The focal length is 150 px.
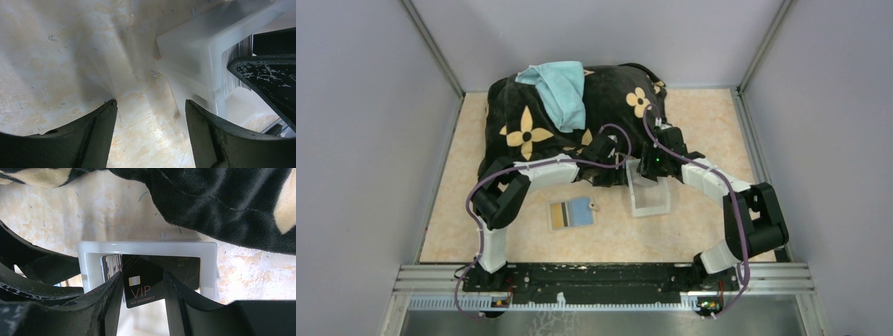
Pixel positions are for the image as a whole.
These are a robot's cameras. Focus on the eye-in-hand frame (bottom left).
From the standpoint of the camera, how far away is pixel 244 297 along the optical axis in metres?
0.17

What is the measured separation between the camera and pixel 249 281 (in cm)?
16.8

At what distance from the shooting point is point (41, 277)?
195mm

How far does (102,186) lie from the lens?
0.20 metres

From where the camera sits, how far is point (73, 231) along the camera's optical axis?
0.783ft

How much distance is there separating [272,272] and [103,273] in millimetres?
176

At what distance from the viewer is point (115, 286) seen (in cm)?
11.2

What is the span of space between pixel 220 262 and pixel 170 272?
0.07 metres

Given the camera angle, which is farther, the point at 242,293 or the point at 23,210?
the point at 23,210

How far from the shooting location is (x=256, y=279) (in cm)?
16.5

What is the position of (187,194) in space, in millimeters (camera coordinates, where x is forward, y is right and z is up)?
(132, 35, 50)

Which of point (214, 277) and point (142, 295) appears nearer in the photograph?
point (214, 277)

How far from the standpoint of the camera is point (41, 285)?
124mm

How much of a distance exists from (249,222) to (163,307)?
14.8 cm

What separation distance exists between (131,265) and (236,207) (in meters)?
0.11

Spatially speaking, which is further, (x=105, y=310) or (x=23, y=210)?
(x=23, y=210)

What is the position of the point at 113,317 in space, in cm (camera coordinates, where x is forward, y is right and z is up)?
(10.1, -2.4, -4.3)
